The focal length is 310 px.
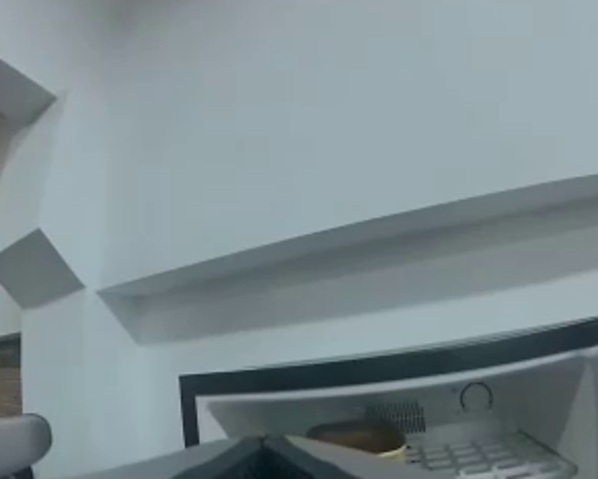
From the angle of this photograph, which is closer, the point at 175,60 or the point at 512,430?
the point at 512,430

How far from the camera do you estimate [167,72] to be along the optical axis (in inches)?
37.76

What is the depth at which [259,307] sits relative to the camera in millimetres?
763

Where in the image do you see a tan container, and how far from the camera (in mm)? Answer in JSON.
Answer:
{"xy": [362, 438], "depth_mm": 370}

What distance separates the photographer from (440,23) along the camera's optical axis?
0.704m

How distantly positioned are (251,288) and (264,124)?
0.411 metres

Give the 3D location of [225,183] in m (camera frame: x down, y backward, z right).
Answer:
(-0.133, -0.721, -0.172)

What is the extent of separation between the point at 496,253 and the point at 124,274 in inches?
35.67

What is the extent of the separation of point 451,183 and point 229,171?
0.481 meters

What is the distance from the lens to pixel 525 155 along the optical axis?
54.2 centimetres

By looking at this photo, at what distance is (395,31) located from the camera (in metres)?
0.730

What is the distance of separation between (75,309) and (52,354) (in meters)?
0.170

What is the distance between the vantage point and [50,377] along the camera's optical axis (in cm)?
68.2

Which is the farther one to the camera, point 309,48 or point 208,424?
point 309,48

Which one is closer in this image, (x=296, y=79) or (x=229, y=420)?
(x=229, y=420)

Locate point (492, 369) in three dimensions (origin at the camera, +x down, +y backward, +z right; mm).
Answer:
(102, -225, 164)

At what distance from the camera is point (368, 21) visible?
2.517 ft

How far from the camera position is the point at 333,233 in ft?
2.071
